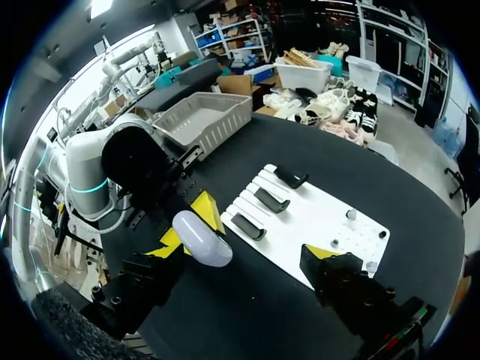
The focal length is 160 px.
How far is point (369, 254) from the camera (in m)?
0.185
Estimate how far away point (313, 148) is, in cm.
34.8
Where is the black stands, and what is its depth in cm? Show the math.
Position in the image: (269, 199)
Opposite edges: (254, 194), (285, 208)
Apparent span = √((285 - 254)² + (208 - 194)²) = 34 px
Actual span ≈ 6.0 cm
Distance from the camera = focal length × actual span / apparent span = 160 × 6.0 / 34 = 28.2 cm
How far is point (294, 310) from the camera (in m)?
0.183
